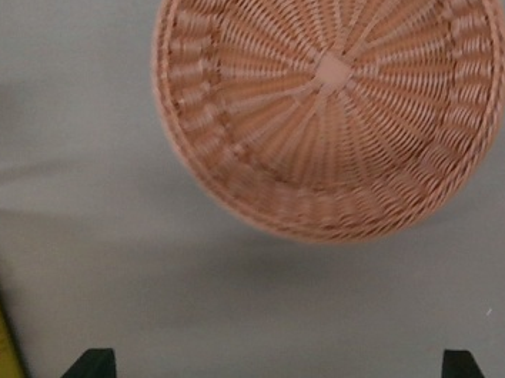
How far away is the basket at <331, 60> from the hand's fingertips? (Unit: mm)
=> 364 millimeters
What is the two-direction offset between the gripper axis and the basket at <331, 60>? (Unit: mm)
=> right: 20 millimeters, then up: 103 millimeters
